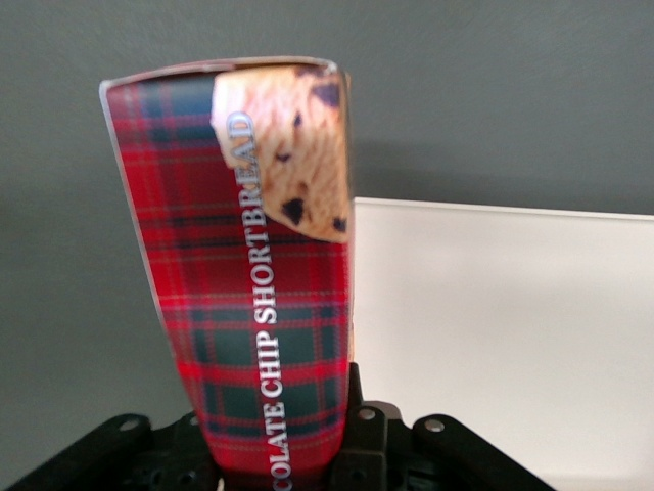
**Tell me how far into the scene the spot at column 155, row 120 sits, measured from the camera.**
2.4 inches

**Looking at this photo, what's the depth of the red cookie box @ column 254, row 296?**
2.8 inches

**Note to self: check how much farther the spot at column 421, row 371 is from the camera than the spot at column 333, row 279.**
9.6 inches

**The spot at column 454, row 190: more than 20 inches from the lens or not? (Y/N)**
N

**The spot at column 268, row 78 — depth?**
2.3 inches

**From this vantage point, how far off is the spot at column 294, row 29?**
9.1 inches

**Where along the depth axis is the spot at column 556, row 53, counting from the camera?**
9.4 inches

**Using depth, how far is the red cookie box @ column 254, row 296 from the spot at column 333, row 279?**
0.6 inches

